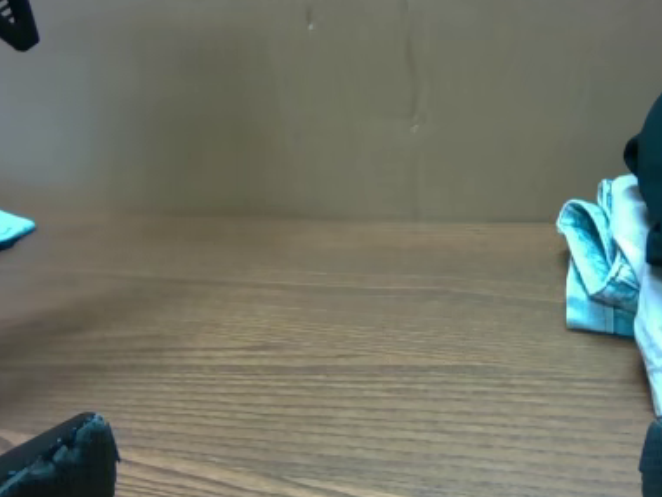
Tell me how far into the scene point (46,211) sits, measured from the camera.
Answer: Approximately 0.811m.
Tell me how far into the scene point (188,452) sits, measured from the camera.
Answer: Approximately 0.362m.
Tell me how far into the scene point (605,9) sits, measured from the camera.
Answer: Approximately 0.482m.
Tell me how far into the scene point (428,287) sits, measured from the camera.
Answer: Approximately 0.508m.
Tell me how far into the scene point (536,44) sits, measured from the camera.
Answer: Approximately 0.514m.
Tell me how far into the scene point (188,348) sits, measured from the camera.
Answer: Approximately 0.466m.
